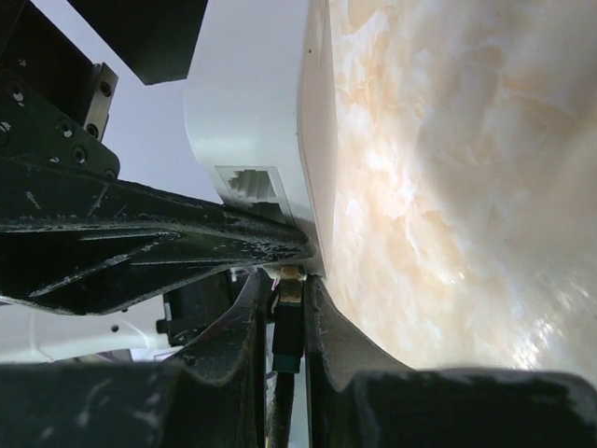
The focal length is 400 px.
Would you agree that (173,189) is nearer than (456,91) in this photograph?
No

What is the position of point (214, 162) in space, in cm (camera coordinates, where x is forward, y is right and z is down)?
(9.1, -1.9, -1.4)

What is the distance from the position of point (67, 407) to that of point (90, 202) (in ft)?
0.210

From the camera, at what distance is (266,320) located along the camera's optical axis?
0.331 ft

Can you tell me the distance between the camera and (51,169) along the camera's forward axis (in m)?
0.085

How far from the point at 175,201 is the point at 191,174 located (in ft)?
2.032

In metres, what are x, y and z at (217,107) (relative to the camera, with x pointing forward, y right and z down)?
(0.085, -0.017, -0.025)

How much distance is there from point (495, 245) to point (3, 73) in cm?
16.3

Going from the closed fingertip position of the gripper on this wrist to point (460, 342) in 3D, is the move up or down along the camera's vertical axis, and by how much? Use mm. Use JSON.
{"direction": "down", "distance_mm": 30}

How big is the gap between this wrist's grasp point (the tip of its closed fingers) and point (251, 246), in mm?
45

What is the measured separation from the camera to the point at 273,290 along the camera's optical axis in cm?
12.3

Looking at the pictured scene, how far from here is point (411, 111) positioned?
180 mm

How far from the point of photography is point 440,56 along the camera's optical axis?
153mm

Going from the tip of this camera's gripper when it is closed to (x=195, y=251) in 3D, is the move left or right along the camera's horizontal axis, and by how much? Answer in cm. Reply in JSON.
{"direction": "left", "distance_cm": 2.5}

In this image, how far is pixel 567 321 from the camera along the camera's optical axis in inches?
4.66

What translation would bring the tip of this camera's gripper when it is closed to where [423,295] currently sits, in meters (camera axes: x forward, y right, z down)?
(0.051, 0.065, 0.014)

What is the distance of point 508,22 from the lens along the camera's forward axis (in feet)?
0.392

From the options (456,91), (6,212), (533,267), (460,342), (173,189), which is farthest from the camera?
(173,189)

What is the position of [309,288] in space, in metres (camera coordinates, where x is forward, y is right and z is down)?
(0.124, 0.003, 0.020)

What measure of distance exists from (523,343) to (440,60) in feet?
0.354

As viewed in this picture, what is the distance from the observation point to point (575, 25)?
100 mm

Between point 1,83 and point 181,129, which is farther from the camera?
point 181,129

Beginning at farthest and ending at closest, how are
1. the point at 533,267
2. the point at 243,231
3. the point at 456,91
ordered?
the point at 456,91 → the point at 533,267 → the point at 243,231

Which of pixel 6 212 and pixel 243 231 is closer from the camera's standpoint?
pixel 6 212

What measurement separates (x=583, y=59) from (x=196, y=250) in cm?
11.1

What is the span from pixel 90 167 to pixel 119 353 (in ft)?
1.017

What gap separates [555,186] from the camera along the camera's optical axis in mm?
114
